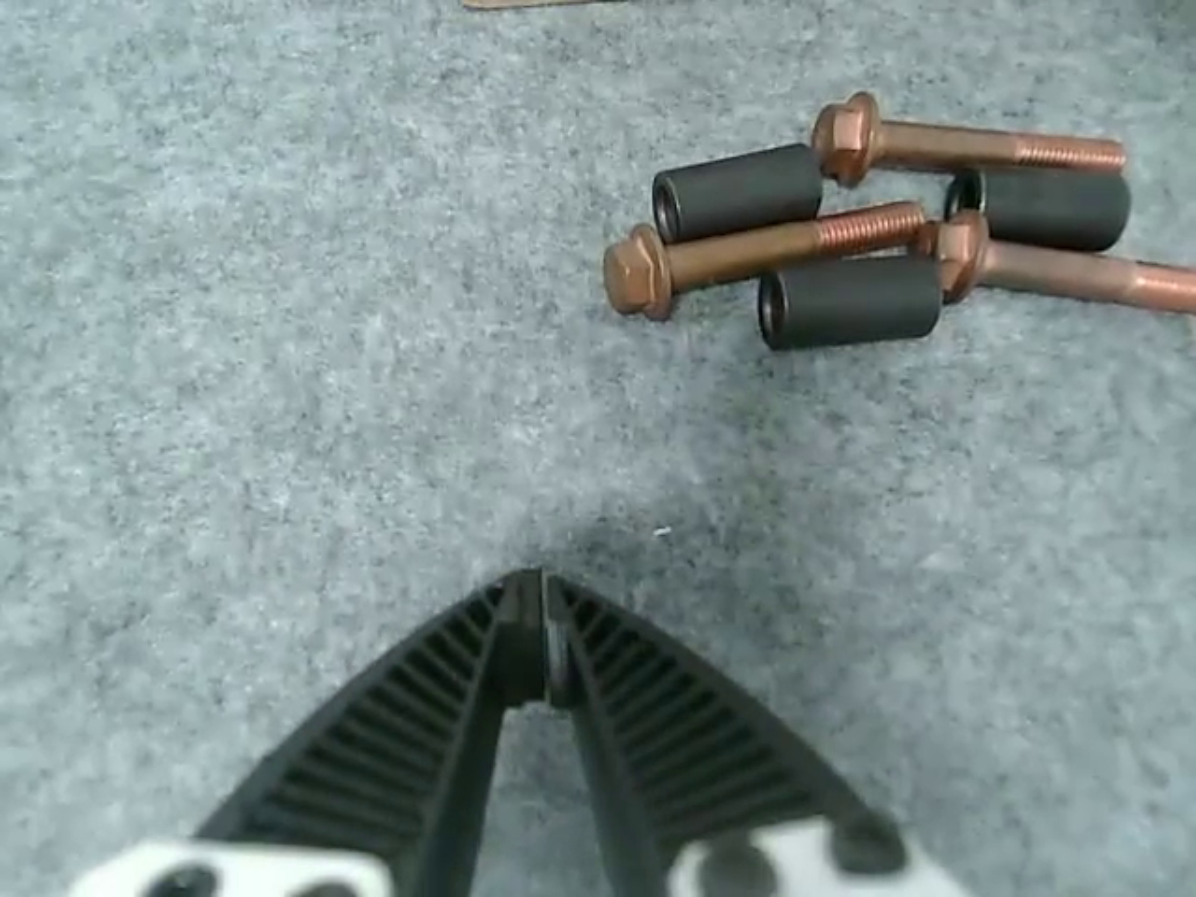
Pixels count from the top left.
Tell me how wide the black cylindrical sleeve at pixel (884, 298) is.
1.7 cm

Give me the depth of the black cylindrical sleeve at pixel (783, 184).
18.3 cm

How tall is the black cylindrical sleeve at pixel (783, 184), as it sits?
1.8 cm

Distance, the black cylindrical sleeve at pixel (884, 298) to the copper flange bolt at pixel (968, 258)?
2.2 cm

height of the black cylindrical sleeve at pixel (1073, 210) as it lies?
1.8 cm

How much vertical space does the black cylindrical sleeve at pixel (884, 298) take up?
1.7 cm

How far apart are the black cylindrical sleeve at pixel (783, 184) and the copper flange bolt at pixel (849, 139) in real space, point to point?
2.2 cm

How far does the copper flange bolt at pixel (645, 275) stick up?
1.9 cm

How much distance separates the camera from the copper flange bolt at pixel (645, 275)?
17.4 cm

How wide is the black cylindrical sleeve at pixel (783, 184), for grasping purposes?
1.6 cm

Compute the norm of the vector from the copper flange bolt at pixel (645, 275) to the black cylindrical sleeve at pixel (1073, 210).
9.6 cm

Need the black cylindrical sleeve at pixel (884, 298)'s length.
3.6 cm

